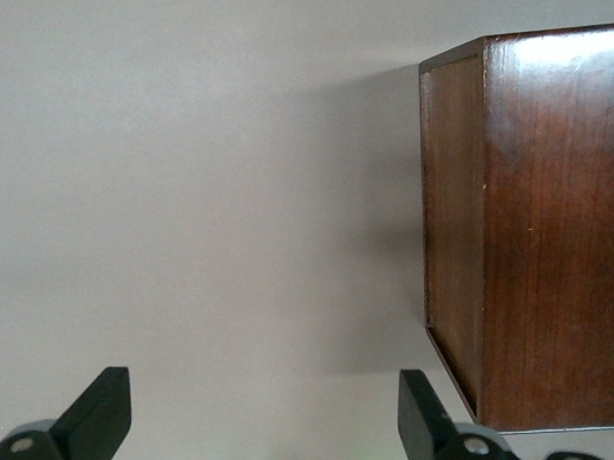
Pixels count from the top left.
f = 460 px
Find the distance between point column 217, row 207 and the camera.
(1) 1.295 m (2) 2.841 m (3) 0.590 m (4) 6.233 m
3
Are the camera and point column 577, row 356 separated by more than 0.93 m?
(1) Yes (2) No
2
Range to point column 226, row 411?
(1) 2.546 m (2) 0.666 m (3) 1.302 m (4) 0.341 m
2
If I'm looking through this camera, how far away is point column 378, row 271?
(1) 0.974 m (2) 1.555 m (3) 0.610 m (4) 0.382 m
3
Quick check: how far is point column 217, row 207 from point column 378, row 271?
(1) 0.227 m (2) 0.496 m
1
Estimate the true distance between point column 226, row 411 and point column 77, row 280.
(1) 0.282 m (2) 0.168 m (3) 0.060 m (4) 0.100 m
1
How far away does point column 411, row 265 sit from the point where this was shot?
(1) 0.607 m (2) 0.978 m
1
